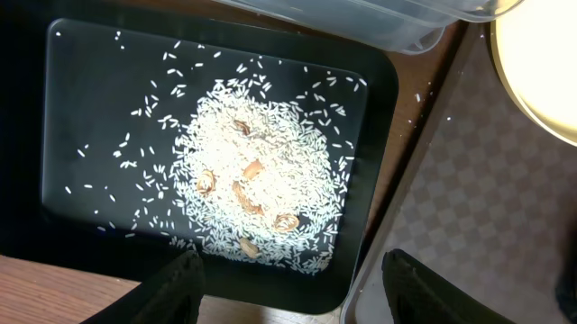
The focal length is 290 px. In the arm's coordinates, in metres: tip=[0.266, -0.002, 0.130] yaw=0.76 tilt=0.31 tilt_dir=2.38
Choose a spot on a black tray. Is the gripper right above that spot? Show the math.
Black tray: pixel (41, 238)
Where the gripper would land: (292, 181)
Error right in the picture: about -0.205 m
Error up in the picture: about -0.050 m
Picture right, in the arm's axes = (cos(yaw), sin(yaw)) = (cos(0.76), sin(0.76)) = (0.725, 0.689)
Picture up, in the arm's axes = (-sin(yaw), cos(yaw)) = (-0.689, 0.725)
Move = error right * picture right + error up * picture up = -0.205 * (0.725, 0.689) + (-0.050) * (-0.689, 0.725) = (-0.114, -0.177) m
New position = tip + move = (0.266, -0.002) + (-0.114, -0.177) = (0.152, -0.179) m
Distance to move = sqrt((-0.114)^2 + (-0.177)^2) = 0.211 m
Lined up (within 0.02 m)? 0.211 >= 0.02, so no
